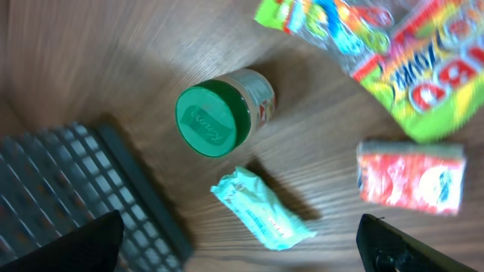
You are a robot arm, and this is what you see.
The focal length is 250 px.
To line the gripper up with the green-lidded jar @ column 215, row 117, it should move 2 cm to the left and 0 cm up.
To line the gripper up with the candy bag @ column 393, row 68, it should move 11 cm to the right and 4 cm up.
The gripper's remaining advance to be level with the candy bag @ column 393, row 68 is 12 cm.
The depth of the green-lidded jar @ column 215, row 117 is 20 cm.
